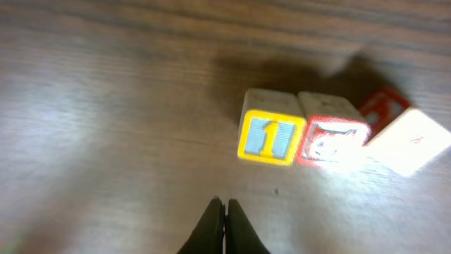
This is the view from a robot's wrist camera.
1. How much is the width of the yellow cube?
around 0.032 meters
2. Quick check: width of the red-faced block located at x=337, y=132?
around 0.031 meters
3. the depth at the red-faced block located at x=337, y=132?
around 0.114 meters
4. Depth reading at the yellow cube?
around 0.114 meters
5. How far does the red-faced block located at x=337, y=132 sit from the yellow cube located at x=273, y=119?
around 0.033 meters
